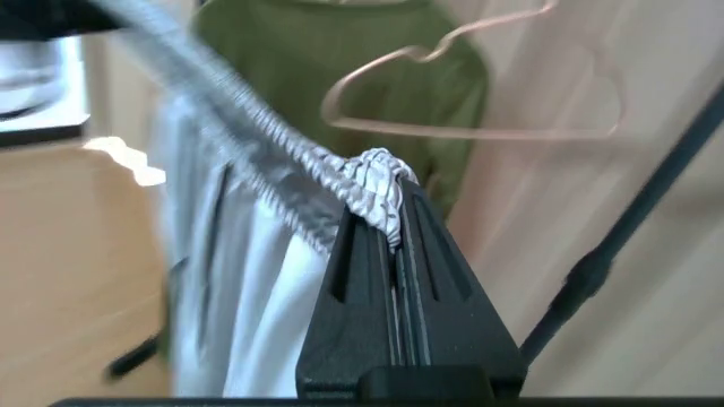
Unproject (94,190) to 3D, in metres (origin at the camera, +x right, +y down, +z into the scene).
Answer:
(-0.977, -0.051, 1.319)

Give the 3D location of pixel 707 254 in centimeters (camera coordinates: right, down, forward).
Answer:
(49.3, 7.2, 51.1)

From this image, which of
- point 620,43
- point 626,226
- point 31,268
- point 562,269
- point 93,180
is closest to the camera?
point 626,226

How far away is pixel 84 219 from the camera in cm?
120.6

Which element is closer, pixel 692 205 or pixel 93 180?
pixel 692 205

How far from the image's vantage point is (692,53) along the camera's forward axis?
1.455ft

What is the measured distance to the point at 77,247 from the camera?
3.664 ft

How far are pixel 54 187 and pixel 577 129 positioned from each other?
1613 millimetres

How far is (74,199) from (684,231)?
1.654 metres

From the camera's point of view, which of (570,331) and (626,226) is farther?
(570,331)

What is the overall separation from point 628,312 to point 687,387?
6.14 inches

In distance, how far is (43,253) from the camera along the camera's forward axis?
1.070 m

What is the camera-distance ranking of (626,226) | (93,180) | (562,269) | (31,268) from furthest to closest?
1. (93,180)
2. (31,268)
3. (562,269)
4. (626,226)

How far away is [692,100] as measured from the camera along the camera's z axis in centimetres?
46.1

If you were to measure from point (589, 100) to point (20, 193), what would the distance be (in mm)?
1667

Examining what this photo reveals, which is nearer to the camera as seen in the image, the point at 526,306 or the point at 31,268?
the point at 526,306

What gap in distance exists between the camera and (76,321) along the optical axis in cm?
93.4

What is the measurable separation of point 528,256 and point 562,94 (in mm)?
280

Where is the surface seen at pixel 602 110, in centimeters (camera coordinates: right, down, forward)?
(34.4, -13.4, 51.4)

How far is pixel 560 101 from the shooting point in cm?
53.7

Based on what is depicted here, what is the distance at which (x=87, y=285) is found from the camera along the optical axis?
3.352 ft

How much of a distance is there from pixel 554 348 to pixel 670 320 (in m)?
0.190

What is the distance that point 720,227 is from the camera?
494 millimetres
